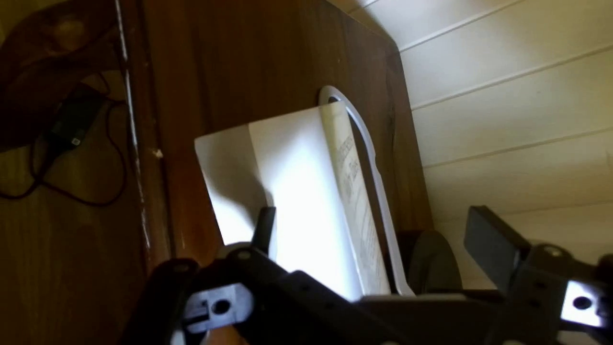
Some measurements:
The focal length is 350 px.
- How far back from the lens is the desk at pixel <259, 72>, in cm?
- Close to 23.9 cm.
- How far into the scene is the book at pixel <304, 191>, counting from the camera, in cm?
- 15.8 cm from the camera.
- What's the distance between the desk at pixel <259, 72> and the book at pixel <304, 191>, in cm?
- roughly 11.7 cm
- Along the viewing direction, how far away is the point at <351, 112>, in cm?
- 30.8 cm from the camera.
- Is the distance from the camera to the point at <522, 84> greater than the distance to the point at <569, 293>?
- Yes
